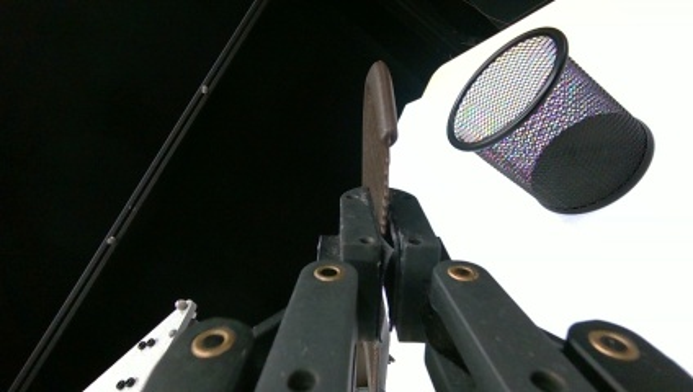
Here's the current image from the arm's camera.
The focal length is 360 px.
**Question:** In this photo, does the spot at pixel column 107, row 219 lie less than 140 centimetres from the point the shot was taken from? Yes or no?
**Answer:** yes

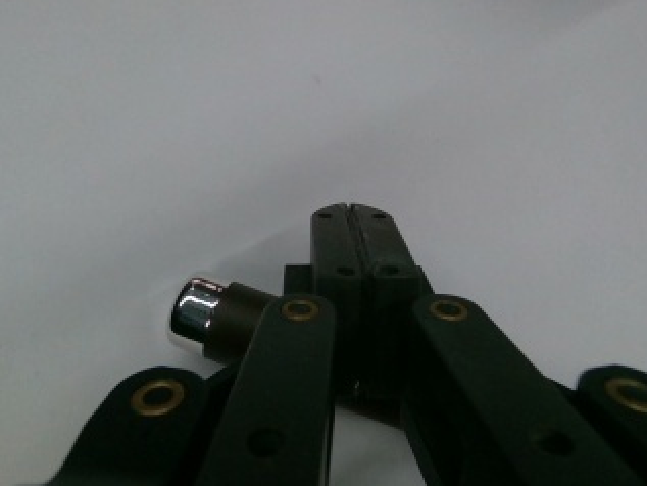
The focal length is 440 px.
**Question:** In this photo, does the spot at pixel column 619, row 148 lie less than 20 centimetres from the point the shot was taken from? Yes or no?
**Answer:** yes

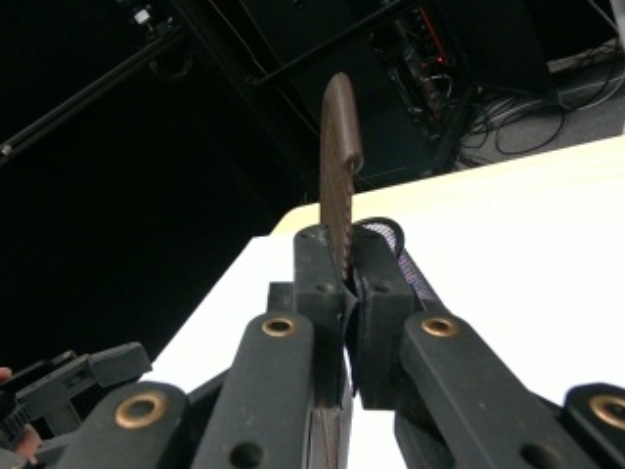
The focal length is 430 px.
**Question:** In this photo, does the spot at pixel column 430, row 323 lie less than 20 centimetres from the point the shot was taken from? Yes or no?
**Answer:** yes

